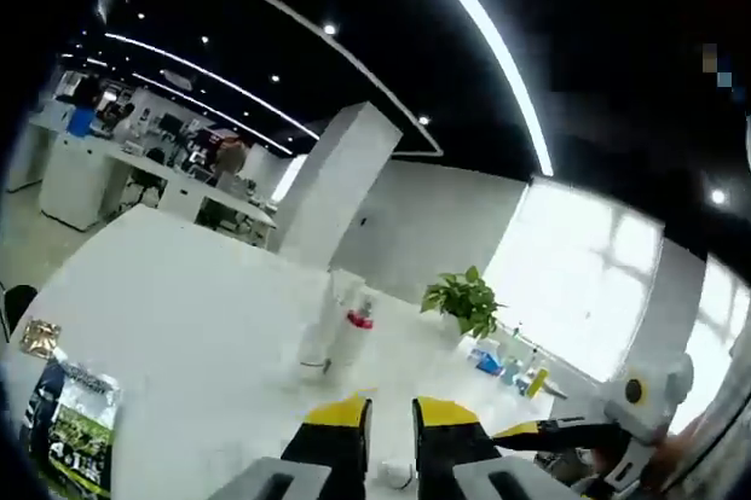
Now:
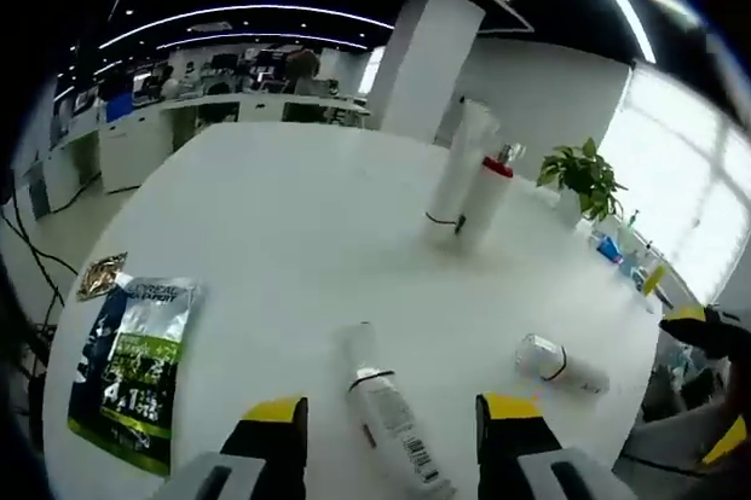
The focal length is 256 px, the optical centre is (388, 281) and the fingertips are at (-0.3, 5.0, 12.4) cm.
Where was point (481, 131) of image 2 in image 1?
[346, 289]
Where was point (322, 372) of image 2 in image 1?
[218, 473]
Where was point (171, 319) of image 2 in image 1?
[102, 409]
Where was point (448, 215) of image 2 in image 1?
[316, 359]
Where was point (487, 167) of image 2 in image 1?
[350, 320]
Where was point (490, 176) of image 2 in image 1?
[351, 329]
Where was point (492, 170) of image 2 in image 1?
[353, 324]
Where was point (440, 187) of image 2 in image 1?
[309, 336]
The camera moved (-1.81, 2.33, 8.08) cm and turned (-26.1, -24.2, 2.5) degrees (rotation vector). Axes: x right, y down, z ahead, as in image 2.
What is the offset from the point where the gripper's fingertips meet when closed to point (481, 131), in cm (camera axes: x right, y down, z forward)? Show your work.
Same point in image 1: (346, 289)
Lens distortion: too large to triangulate
Depth by eye ≈ 23.6 cm
Right of the camera ≈ 10.4 cm
Down from the camera ≈ -16.8 cm
Offset = (right, down, depth) - fingertips = (10.4, -16.8, 23.6) - (-0.3, 5.0, 12.4) = (10.7, -21.8, 11.2) cm
Is that point where the fingertips would close? no
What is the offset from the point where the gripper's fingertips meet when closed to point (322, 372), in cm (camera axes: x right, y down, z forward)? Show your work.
Same point in image 1: (218, 473)
Lens distortion: too large to triangulate
Depth by eye ≈ 16.0 cm
Right of the camera ≈ -4.5 cm
Down from the camera ≈ 6.1 cm
Offset = (right, down, depth) - fingertips = (-4.5, 6.1, 16.0) - (-0.3, 5.0, 12.4) = (-4.2, 1.1, 3.6) cm
Is that point where the fingertips would close? no
